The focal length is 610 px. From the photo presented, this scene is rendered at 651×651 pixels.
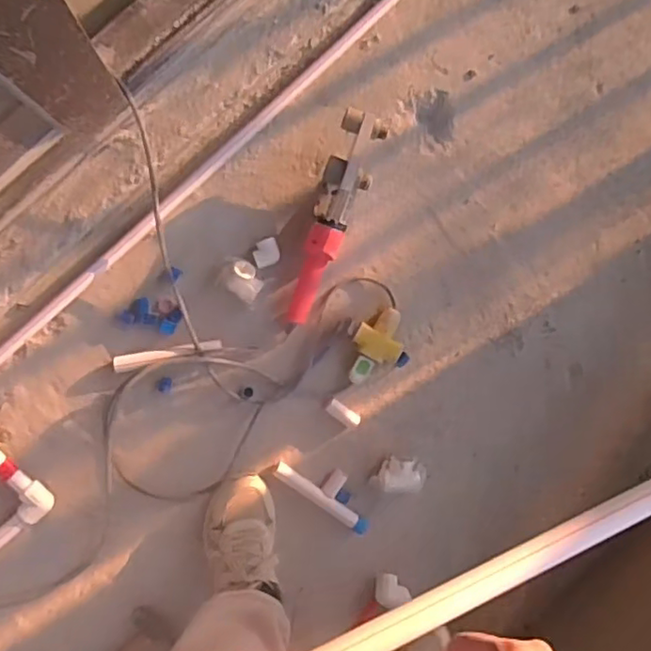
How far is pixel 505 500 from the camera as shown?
3.599ft

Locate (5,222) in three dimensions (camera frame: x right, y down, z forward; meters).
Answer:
(-0.459, -0.148, 0.878)

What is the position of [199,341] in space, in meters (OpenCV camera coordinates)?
(-0.201, 0.026, 0.982)

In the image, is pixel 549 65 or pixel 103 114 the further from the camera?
pixel 549 65

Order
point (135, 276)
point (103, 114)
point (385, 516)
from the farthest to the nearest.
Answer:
point (385, 516), point (135, 276), point (103, 114)

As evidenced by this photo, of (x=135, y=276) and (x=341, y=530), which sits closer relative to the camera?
(x=135, y=276)

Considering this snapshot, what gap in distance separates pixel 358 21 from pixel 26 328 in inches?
28.84

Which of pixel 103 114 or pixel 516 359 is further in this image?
pixel 516 359

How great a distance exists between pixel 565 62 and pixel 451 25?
217 mm

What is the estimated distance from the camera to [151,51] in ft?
2.804

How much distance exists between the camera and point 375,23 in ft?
3.283

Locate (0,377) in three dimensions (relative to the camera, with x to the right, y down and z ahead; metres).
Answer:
(-0.507, 0.082, 0.956)

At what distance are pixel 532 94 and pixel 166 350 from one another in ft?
2.496

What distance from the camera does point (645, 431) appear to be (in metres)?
1.142

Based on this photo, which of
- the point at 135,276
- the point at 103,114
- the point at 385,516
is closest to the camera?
the point at 103,114

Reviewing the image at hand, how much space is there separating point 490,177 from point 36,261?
75.1 centimetres

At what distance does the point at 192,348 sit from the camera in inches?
38.54

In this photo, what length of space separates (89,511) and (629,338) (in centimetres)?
97.5

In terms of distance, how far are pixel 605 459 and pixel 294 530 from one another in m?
0.583

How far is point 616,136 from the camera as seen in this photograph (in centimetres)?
109.1

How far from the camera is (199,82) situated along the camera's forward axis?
36.40 inches

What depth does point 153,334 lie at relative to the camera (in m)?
0.981

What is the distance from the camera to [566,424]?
43.66 inches
